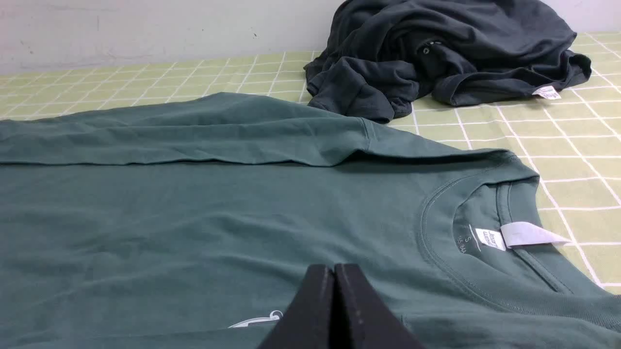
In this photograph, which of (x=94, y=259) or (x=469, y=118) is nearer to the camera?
(x=94, y=259)

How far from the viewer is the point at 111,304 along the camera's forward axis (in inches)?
11.93

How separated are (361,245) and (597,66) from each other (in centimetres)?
47.0

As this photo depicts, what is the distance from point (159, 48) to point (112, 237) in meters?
0.503

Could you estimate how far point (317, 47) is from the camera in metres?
0.750

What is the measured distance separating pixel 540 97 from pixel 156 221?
451 millimetres

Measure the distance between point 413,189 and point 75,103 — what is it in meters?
0.546

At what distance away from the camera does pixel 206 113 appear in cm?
50.4

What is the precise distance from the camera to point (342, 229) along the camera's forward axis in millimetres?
339

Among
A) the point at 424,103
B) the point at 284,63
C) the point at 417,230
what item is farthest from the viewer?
the point at 284,63

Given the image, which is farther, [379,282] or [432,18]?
[432,18]

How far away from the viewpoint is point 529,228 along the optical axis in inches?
12.20

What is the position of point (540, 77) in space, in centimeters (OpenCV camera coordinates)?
(26.1, -12.5, 52.3)

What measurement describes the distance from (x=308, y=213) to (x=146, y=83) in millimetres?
469

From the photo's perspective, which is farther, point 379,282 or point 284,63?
point 284,63

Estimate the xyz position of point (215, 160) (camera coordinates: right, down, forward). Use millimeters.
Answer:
(-104, -22, 441)

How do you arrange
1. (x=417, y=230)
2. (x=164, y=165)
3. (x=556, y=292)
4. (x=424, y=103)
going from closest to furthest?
1. (x=556, y=292)
2. (x=417, y=230)
3. (x=164, y=165)
4. (x=424, y=103)

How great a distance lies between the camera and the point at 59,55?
78.1 centimetres

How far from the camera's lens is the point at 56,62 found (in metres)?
0.789

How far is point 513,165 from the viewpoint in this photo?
1.202 feet

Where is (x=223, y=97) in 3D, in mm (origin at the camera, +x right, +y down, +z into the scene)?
(-119, -106, 544)

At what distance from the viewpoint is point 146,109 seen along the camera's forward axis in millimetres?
552

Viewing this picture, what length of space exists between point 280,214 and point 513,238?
177mm
